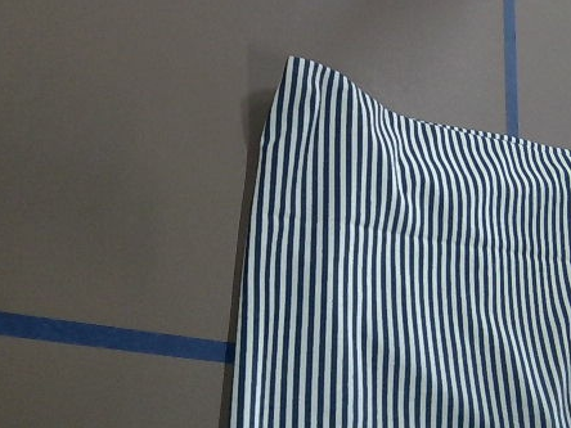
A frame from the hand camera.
How far away does the spot at 35,125 sit from the point where this was shot? 29.4 centimetres
Compared with the spot at 226,337, is the spot at 419,120 farther from the camera? Yes
From this vantage point, how far off is the spot at 234,427? 28.7 centimetres
